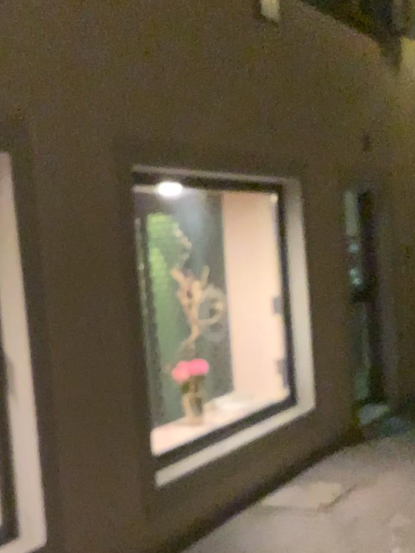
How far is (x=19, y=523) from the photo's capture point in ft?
13.6

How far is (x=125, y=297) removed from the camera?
192 inches

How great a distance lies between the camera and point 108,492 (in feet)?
15.4

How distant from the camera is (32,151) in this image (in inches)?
168

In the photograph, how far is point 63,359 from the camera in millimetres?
4483

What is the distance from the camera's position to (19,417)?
4.14 metres

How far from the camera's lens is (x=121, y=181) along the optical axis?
4950 millimetres
